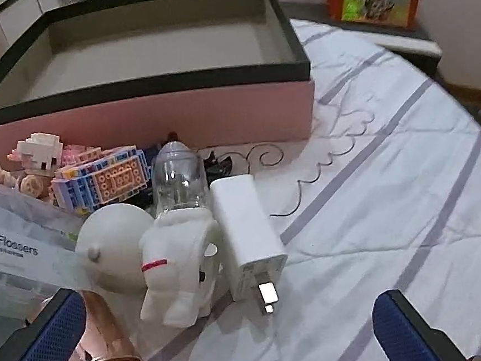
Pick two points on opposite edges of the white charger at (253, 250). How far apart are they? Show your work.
Real size ≈ 6.8 cm
Edge pixels: (238, 175), (266, 312)
Size in pixels = √((266 - 238)² + (312 - 175)²) = 140 px
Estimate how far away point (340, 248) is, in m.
0.18
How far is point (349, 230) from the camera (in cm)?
18.3
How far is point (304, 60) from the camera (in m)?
0.20
